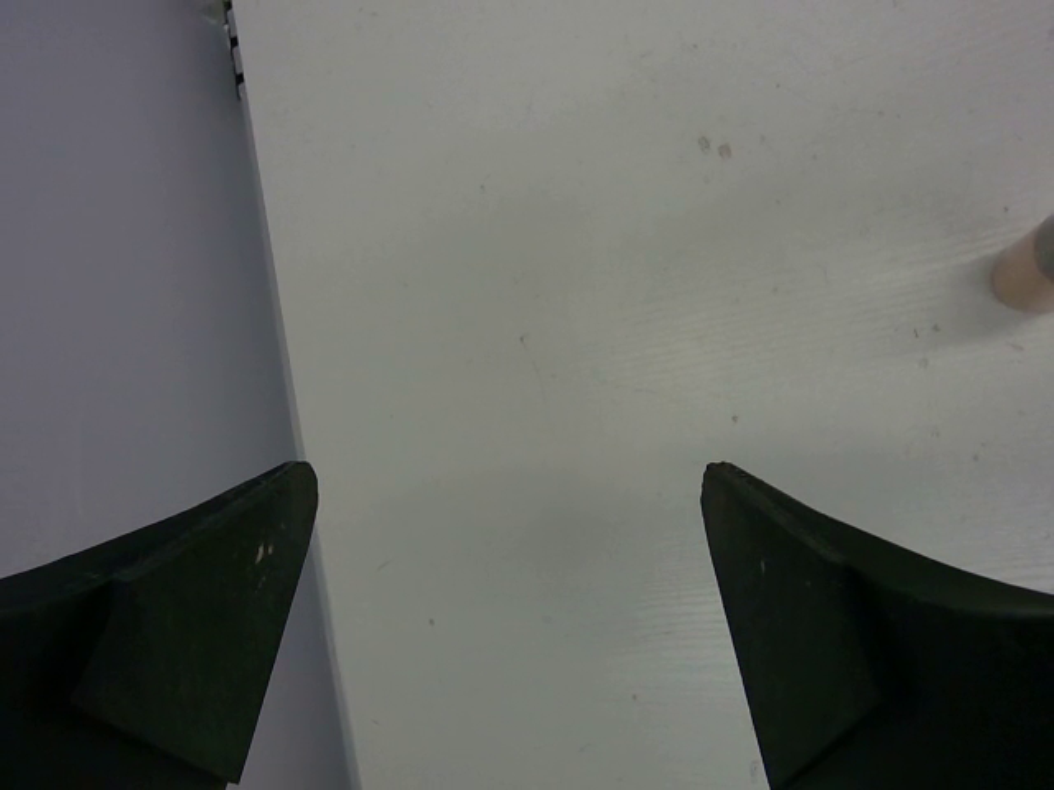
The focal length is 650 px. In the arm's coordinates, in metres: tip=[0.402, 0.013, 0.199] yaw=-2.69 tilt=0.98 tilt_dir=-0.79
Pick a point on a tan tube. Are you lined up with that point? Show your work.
Tan tube: pixel (1023, 275)
Spot straight below the gripper: (690, 442)
Offset right in the image ≈ 0.132 m
Offset up in the image ≈ 0.064 m
Image right, in the arm's axes = (cos(yaw), sin(yaw)) = (cos(-2.69), sin(-2.69)) = (-0.900, -0.436)
Image up, in the arm's axes = (-sin(yaw), cos(yaw)) = (0.436, -0.900)
Move = offset right × image right + offset up × image up = 0.132 × (-0.900, -0.436) + 0.064 × (0.436, -0.900) = (-0.091, -0.115) m
Target = tip + move = (0.402, 0.013) + (-0.091, -0.115) = (0.311, -0.102) m
Distance to move = √((-0.091)² + (-0.115)²) = 0.147 m
Lined up (within 0.02 m)? 0.147 ≥ 0.02, so no
